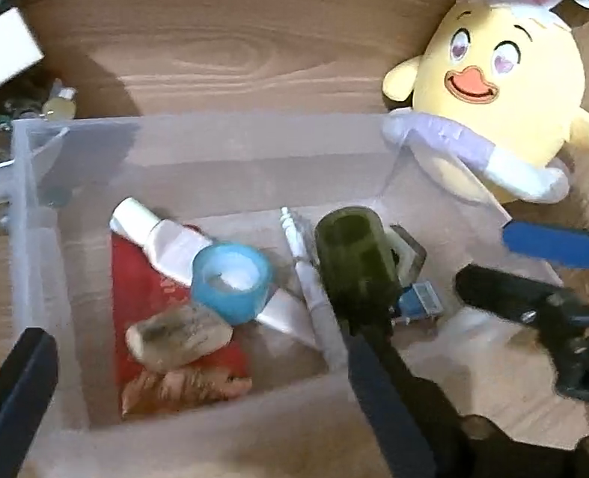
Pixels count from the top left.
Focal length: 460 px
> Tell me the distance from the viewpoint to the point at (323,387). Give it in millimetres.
147
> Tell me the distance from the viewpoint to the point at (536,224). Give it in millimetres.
214
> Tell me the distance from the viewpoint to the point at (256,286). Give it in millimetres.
222
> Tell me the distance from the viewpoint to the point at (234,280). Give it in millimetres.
228
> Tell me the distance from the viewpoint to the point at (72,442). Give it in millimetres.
107
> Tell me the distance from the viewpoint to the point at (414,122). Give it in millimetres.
315
